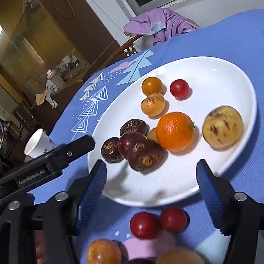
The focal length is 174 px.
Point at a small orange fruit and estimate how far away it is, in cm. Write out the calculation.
Position in the image: (152, 85)
Opposite edges: (141, 87), (163, 84)
Apparent span = √((163 − 141)² + (87 − 84)²) = 22 px
True span ≈ 3.9 cm
Distance = focal length × true span ÷ apparent span = 174 × 3.9 ÷ 22 = 30.8 cm
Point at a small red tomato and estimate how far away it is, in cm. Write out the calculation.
Position in the image: (179, 88)
Opposite edges: (172, 82), (187, 96)
Apparent span = √((187 − 172)² + (96 − 82)²) = 21 px
True span ≈ 3.2 cm
Distance = focal length × true span ÷ apparent span = 174 × 3.2 ÷ 21 = 26.5 cm
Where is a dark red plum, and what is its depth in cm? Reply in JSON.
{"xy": [130, 142], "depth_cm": 21.0}
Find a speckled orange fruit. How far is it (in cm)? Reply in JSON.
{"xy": [152, 104], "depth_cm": 25.8}
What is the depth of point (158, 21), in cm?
90.7
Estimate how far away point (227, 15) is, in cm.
97.8
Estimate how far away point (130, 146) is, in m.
0.205
